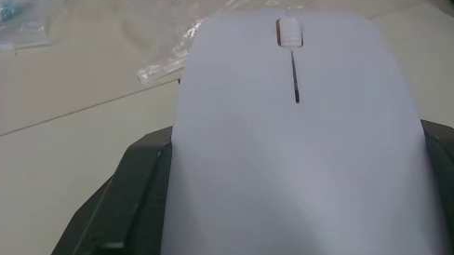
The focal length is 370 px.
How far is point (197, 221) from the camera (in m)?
0.07
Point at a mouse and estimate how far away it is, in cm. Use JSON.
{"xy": [304, 214], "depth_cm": 7.1}
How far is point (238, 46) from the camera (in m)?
0.10
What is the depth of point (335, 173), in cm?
7.5
